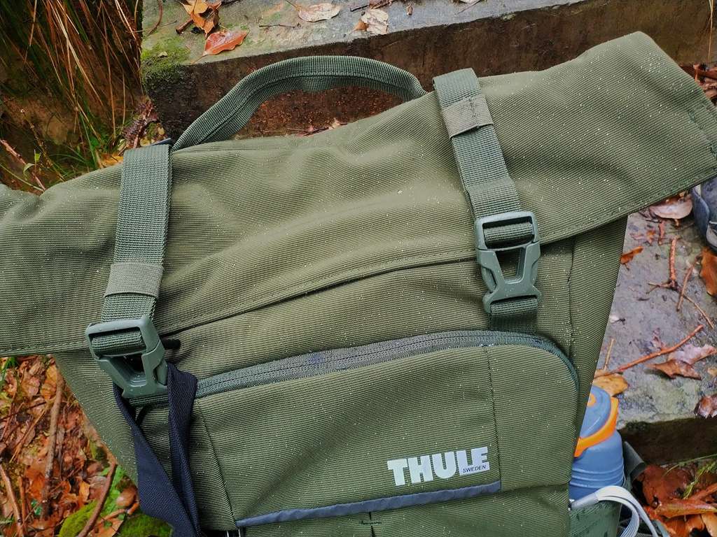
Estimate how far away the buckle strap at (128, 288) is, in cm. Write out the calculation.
Edge pixels: (133, 148), (126, 399)
True span ≈ 14.0 cm
Span in pixels = √((133 − 126)² + (399 − 148)²) = 251 px
Focal length ≈ 660 px
Distance from the camera = focal length × true span / span in pixels = 660 × 14.0 / 251 = 36.8 cm
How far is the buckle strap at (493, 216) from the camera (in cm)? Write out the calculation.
Edge pixels: (465, 68), (524, 330)
True span ≈ 15.2 cm
Span in pixels = √((524 − 465)² + (330 − 68)²) = 269 px
Distance from the camera = focal length × true span / span in pixels = 660 × 15.2 / 269 = 37.3 cm
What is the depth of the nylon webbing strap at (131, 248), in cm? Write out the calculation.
Edge pixels: (156, 144), (118, 356)
True span ≈ 12.0 cm
Span in pixels = √((156 − 118)² + (356 − 144)²) = 215 px
Distance from the camera = focal length × true span / span in pixels = 660 × 12.0 / 215 = 36.8 cm
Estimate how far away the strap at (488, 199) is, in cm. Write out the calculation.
Edge pixels: (465, 69), (525, 331)
True span ≈ 15.2 cm
Span in pixels = √((525 − 465)² + (331 − 69)²) = 269 px
Distance from the camera = focal length × true span / span in pixels = 660 × 15.2 / 269 = 37.3 cm
